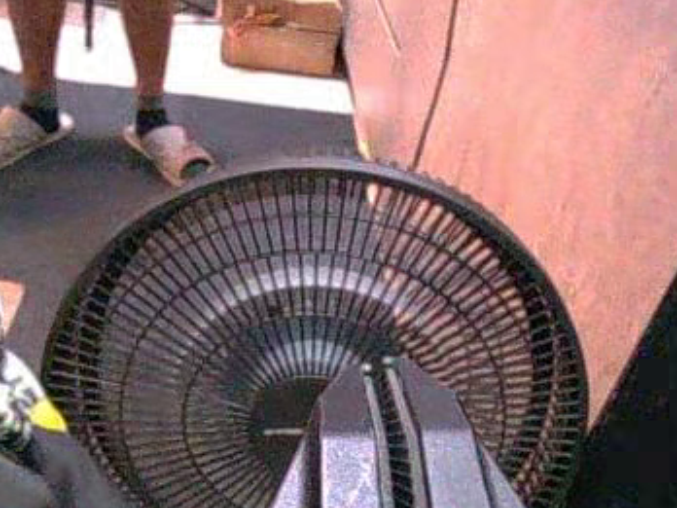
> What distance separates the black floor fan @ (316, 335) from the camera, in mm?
467 mm.
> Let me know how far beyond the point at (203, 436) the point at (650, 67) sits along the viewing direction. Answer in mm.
86 mm.
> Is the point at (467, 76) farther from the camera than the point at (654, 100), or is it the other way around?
The point at (467, 76).
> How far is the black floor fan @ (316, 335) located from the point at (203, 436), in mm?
98 mm.
